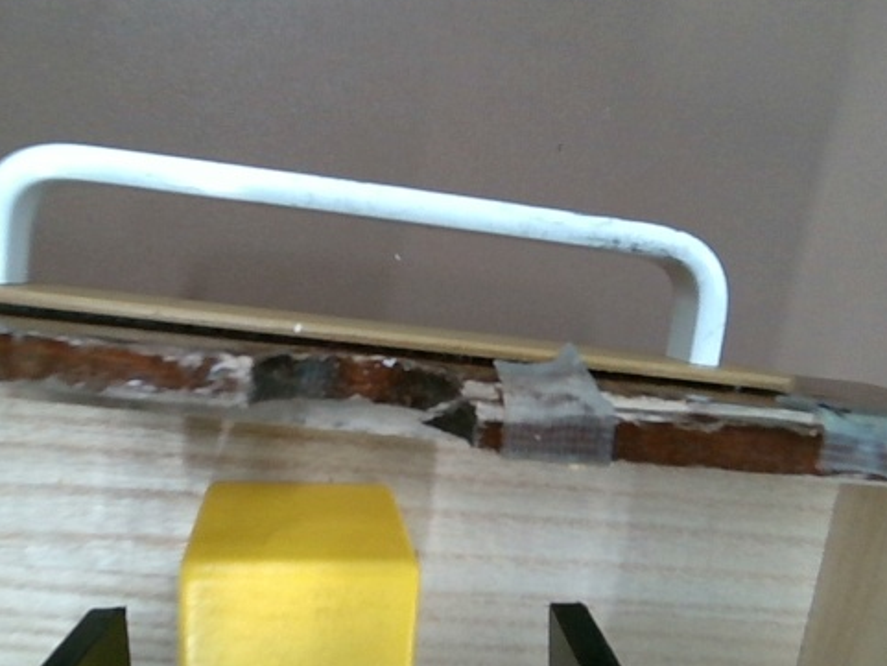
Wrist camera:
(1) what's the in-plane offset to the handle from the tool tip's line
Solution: The offset is 2 mm right and 94 mm up.
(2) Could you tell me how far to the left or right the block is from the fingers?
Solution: 7 mm left.
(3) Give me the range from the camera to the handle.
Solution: Maybe 149 mm.
